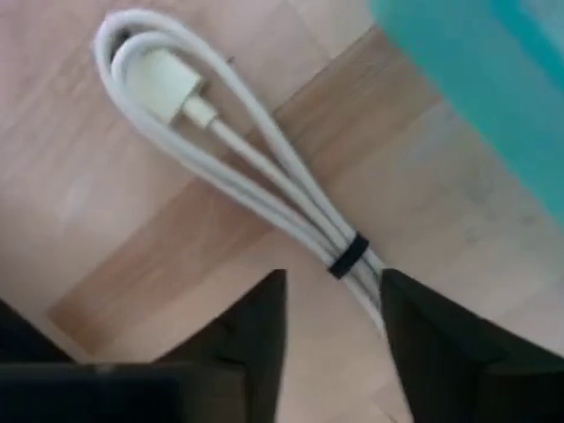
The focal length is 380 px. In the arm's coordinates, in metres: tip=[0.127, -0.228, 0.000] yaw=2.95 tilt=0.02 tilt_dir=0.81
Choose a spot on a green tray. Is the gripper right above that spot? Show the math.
Green tray: pixel (551, 142)
Going straight down, the gripper lands at: (329, 260)
Offset right in the image: about 0.065 m
Offset up in the image: about 0.036 m
Image right, in the arm's axes = (cos(yaw), sin(yaw)) = (cos(2.95), sin(2.95)) = (-0.982, 0.190)
Image up, in the arm's axes = (-sin(yaw), cos(yaw)) = (-0.190, -0.982)
Move = offset right * image right + offset up * image up = 0.065 * (-0.982, 0.190) + 0.036 * (-0.190, -0.982) = (-0.071, -0.023) m
New position = tip + move = (0.127, -0.228) + (-0.071, -0.023) = (0.056, -0.251) m
Length of the move = sqrt((-0.071)^2 + (-0.023)^2) = 0.075 m
Lined up (within 0.02 m)? 0.075 >= 0.02, so no
